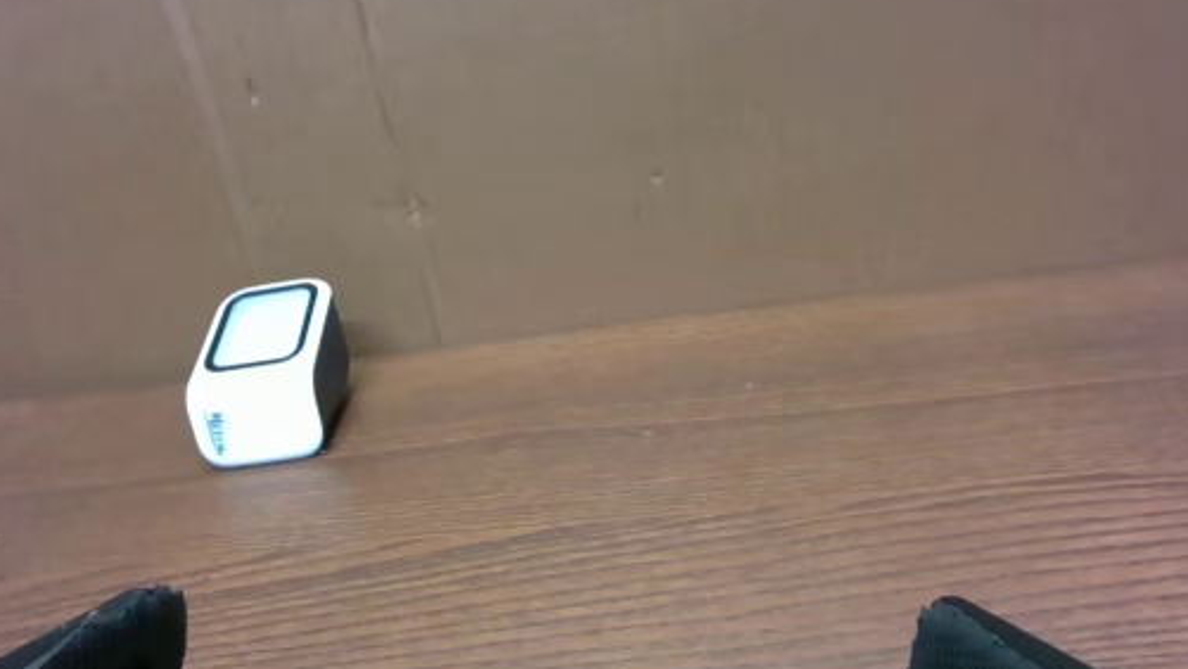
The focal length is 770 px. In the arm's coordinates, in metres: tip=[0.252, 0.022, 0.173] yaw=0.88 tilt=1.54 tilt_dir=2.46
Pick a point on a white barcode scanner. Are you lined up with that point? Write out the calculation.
White barcode scanner: at (266, 385)
Going straight down, the gripper lands: below the picture
Gap right in the picture ~ -0.214 m
Gap up in the picture ~ 0.372 m
Picture right, in the arm's axes = (cos(yaw), sin(yaw)) = (cos(0.88), sin(0.88)) = (0.637, 0.771)
Picture up, in the arm's axes = (-sin(yaw), cos(yaw)) = (-0.771, 0.637)
Move = gap right * picture right + gap up * picture up = -0.214 * (0.637, 0.771) + 0.372 * (-0.771, 0.637) = (-0.423, 0.072) m
Target = tip + move = (0.252, 0.022) + (-0.423, 0.072) = (-0.171, 0.094) m
Distance to move = sqrt((-0.423)**2 + 0.072**2) = 0.429 m
Lined up (within 0.02 m)? 0.429 >= 0.02, so no
